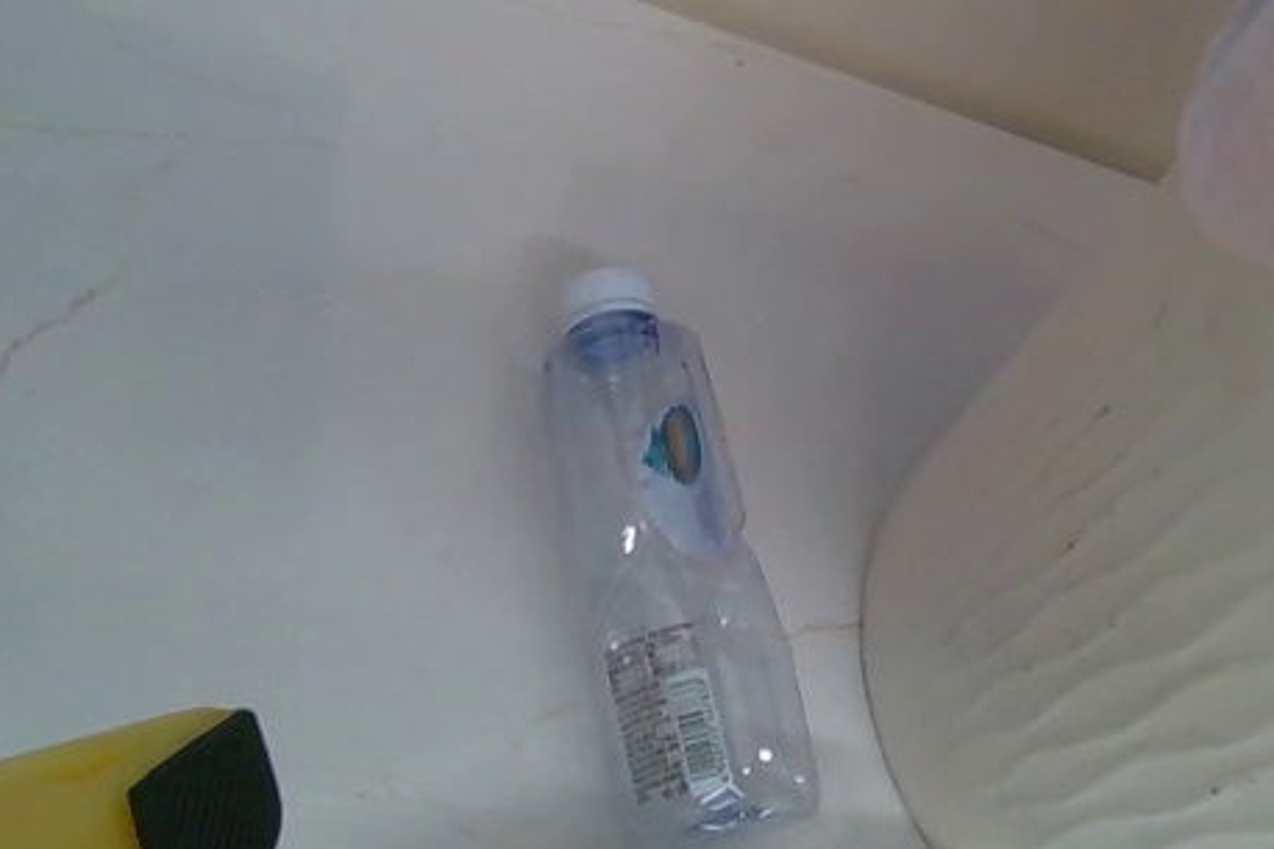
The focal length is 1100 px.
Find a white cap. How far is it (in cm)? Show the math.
Location: (610, 288)
Opposite edges: (563, 303), (650, 286)
Apparent size = √((650 - 563)² + (303 - 286)²) = 89 px
True size ≈ 2.9 cm
Distance from the camera = focal length · true size / apparent size = 1100 · 2.9 / 89 = 35.8 cm
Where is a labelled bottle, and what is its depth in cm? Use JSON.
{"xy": [710, 739], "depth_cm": 28.2}
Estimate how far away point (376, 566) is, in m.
0.323
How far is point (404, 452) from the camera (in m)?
0.345
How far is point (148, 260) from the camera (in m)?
0.346
